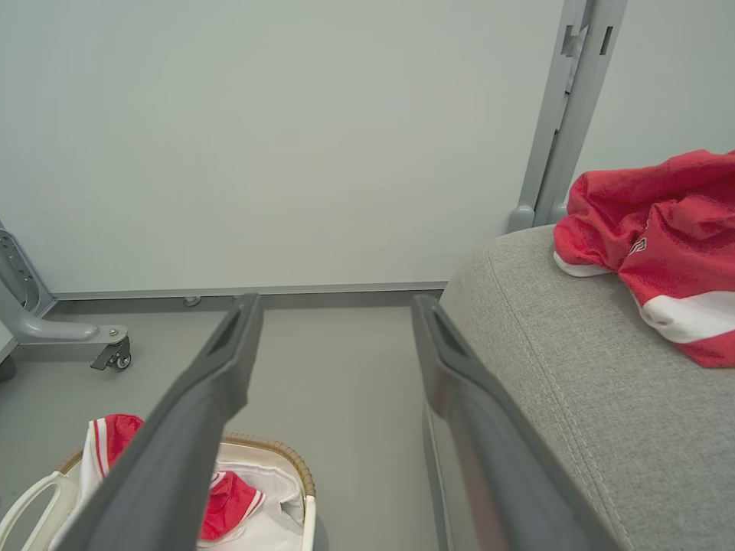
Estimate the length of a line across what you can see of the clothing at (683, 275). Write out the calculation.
Real span ≈ 12.4 cm
Edges: (683, 154), (683, 351)
Span in the image = 351 - 154 = 197 px
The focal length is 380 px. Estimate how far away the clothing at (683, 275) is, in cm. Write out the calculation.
Depth = focal length * real span / span in the image = 380 * 12.4 / 197 = 23.9 cm
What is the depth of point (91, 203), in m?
0.685
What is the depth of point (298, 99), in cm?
56.8
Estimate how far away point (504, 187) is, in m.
0.635
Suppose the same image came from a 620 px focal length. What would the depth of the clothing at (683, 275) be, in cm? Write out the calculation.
Depth = focal length * real span / span in the image = 620 * 12.4 / 197 = 39.0 cm
